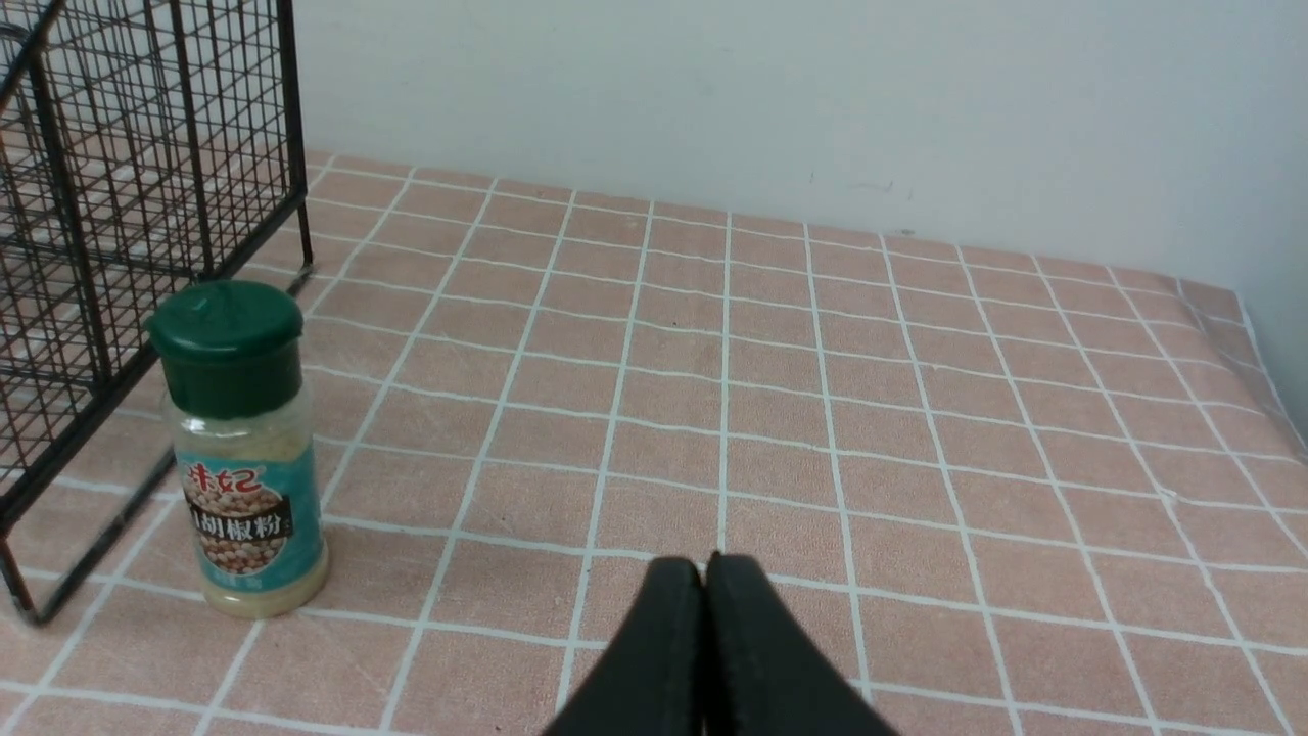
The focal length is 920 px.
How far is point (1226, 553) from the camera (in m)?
0.383
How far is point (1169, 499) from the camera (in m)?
0.408
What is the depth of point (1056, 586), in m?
0.355
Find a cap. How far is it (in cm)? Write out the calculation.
Pixel: (225, 328)
Opposite edges: (224, 280), (224, 418)
Apparent span = 418 - 280 = 138 px
Physical span ≈ 3.9 cm
Distance from the camera = focal length * physical span / apparent span = 920 * 3.9 / 138 = 26.0 cm
